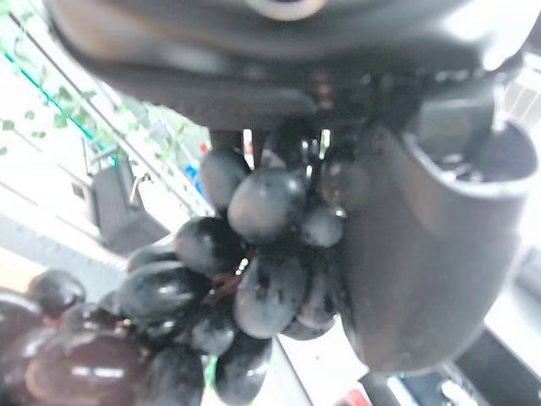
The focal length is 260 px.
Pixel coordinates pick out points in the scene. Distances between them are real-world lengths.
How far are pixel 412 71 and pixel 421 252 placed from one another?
35mm

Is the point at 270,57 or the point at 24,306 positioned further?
the point at 24,306

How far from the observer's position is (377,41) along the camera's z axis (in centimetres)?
4.6

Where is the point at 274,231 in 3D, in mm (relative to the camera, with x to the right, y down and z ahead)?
(-3, 5, 71)

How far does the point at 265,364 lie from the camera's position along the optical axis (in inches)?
3.37

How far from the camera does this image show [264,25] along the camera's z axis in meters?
0.048

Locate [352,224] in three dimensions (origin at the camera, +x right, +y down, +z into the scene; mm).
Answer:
(18, 3, 67)

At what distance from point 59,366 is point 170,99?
3.10 inches

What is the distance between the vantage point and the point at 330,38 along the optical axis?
4.7cm

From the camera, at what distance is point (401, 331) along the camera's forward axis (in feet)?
0.204

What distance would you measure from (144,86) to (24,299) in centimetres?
9.6

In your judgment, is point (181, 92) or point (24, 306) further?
point (24, 306)

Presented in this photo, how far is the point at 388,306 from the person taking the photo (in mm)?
62

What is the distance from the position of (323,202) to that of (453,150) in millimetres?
32

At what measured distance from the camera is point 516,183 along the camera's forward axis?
0.039 m

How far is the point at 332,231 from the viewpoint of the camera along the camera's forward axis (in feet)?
0.234

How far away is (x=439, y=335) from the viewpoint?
59mm

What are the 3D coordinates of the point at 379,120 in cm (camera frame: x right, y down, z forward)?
(2.0, -1.9, 5.4)

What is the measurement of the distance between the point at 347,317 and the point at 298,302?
0.015 meters

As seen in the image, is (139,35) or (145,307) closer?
(139,35)

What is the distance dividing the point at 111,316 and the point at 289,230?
0.062 meters
